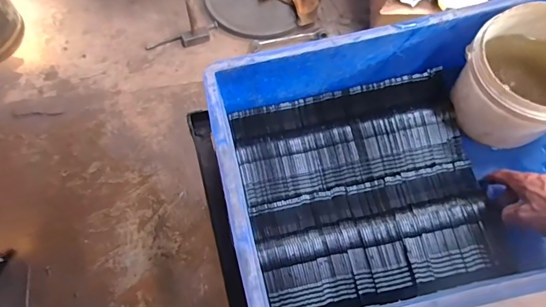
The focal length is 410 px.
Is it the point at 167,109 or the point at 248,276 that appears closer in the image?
the point at 248,276

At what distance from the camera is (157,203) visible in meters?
1.26

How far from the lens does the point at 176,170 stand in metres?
1.26

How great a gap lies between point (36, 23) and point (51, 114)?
455 mm

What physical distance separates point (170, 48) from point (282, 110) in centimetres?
99.3

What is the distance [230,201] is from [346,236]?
7.50 inches

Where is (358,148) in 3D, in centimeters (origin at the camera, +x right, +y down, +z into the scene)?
(12.6, -0.8, 62.5)

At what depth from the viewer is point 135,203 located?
1.26 meters

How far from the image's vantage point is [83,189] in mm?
1287

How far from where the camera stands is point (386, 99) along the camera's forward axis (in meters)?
0.66

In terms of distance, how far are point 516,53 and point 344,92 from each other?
9.67 inches

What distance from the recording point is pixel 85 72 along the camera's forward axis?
1424 millimetres

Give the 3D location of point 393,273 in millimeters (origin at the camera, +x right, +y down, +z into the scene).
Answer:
(156, 156, 562)

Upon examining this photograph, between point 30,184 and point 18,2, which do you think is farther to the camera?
point 18,2

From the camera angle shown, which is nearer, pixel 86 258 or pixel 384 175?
pixel 384 175

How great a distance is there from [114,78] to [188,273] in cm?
73.3

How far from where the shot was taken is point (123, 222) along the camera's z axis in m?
1.25

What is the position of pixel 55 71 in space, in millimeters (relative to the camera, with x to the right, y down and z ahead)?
(-804, -304, 1431)

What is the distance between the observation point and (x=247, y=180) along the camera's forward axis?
0.60m

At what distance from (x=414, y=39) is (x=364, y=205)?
0.787ft

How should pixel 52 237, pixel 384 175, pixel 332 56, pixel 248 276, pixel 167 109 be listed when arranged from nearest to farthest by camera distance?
pixel 248 276
pixel 332 56
pixel 384 175
pixel 52 237
pixel 167 109

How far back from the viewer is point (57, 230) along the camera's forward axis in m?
1.23

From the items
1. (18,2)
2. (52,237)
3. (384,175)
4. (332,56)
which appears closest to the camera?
(332,56)
